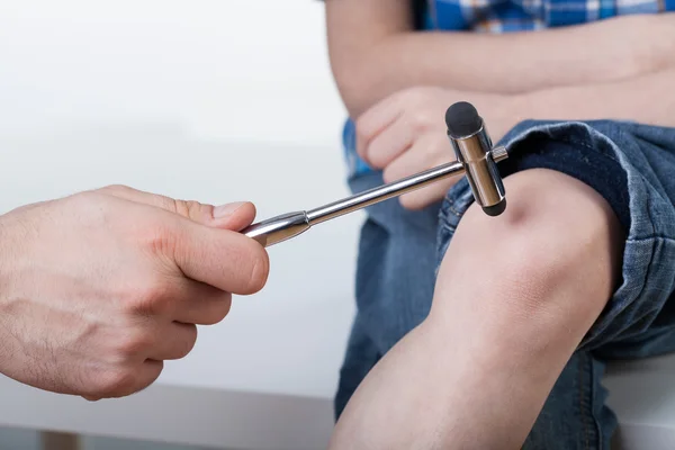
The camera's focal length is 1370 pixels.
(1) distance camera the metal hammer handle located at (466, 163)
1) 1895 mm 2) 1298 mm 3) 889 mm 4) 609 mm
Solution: 4)
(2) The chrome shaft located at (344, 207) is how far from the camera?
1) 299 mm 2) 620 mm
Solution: 2)
